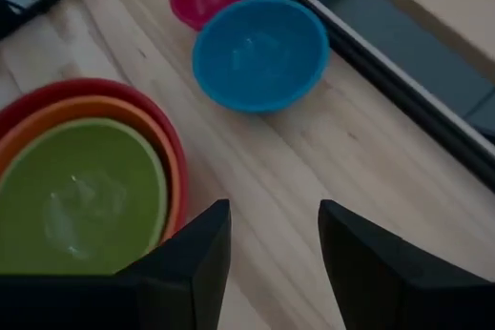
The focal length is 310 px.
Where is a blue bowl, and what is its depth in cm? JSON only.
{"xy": [259, 51], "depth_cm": 40.3}
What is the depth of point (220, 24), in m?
0.379
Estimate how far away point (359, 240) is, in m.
0.074
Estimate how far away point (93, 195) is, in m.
0.342
